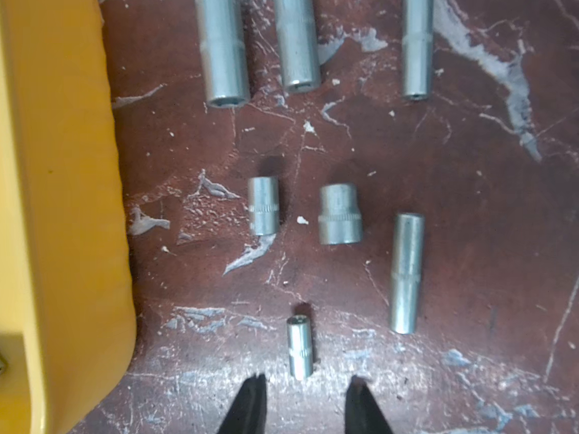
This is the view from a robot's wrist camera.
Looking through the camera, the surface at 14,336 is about 21.6 centimetres away.
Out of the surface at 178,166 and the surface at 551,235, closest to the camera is the surface at 551,235.
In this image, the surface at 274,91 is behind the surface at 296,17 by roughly 2.1 centimetres.
